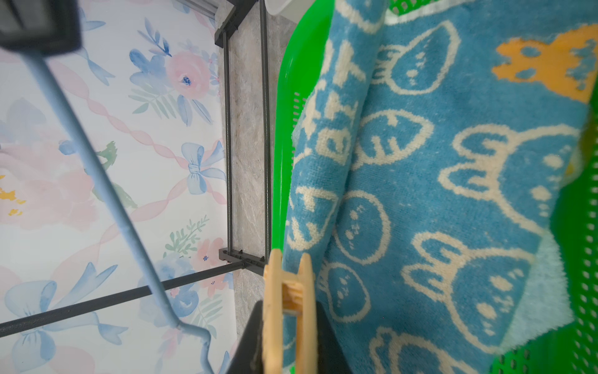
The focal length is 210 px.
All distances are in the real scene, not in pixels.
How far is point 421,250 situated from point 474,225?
0.028m

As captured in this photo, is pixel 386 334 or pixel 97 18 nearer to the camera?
pixel 386 334

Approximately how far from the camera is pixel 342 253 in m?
0.159

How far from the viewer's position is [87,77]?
48.7 cm

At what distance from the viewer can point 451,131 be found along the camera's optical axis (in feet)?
0.393

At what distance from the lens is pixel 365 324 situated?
0.141 m

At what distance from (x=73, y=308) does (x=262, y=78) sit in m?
0.490

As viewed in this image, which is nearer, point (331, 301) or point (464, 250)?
point (464, 250)

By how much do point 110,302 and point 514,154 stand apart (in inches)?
19.12

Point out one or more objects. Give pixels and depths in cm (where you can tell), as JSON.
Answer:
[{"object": "pale blue wire hanger", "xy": [97, 168]}, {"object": "tan clothespin", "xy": [271, 291], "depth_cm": 7.6}]

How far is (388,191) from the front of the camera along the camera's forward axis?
0.134 m

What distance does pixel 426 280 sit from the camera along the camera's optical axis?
121mm

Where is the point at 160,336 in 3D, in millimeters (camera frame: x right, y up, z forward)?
(-315, -320, 490)

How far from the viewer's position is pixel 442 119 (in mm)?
123

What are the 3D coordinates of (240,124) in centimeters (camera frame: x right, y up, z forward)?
(-14.0, 15.9, 54.1)

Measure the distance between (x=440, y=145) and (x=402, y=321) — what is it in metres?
0.101

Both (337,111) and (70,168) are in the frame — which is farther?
(70,168)

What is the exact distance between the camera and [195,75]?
2.115 feet
